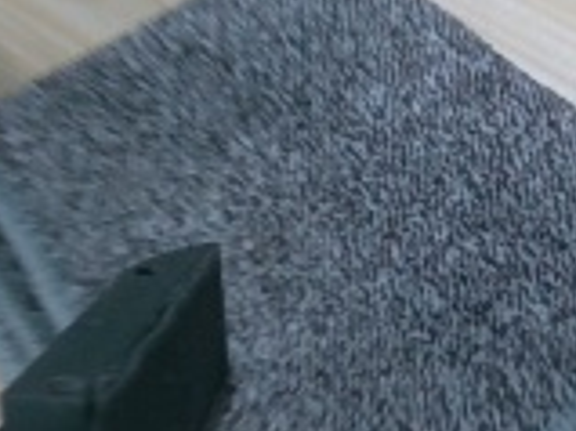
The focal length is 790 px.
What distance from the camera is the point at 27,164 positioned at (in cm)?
19.4

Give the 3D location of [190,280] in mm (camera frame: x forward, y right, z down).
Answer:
(90, -10, 7)

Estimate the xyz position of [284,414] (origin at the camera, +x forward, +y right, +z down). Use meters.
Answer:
(0.148, 0.000, 0.037)

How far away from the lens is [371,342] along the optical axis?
0.153m

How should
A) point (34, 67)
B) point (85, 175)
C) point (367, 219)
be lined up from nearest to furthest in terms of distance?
point (367, 219) → point (85, 175) → point (34, 67)

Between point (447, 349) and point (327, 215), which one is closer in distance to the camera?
point (447, 349)

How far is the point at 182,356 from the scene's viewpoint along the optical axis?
0.281ft

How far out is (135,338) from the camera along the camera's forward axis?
7.7 centimetres

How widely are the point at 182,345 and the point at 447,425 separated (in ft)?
0.229

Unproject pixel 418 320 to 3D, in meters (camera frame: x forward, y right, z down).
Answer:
(0.152, 0.026, 0.021)

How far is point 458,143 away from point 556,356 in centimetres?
5.4

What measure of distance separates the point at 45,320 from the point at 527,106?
0.383 feet

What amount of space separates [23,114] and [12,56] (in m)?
0.067

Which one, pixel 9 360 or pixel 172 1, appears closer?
pixel 9 360

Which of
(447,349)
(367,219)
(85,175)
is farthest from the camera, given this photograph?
(85,175)

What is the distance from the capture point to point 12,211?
0.188 metres

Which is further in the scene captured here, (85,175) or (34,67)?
(34,67)

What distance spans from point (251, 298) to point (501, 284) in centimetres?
5.1

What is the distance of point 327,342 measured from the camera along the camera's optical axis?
155mm

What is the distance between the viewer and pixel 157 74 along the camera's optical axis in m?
0.203

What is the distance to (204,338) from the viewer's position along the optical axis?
0.305ft

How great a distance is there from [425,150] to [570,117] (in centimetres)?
3.3

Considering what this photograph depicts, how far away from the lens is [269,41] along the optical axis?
201mm
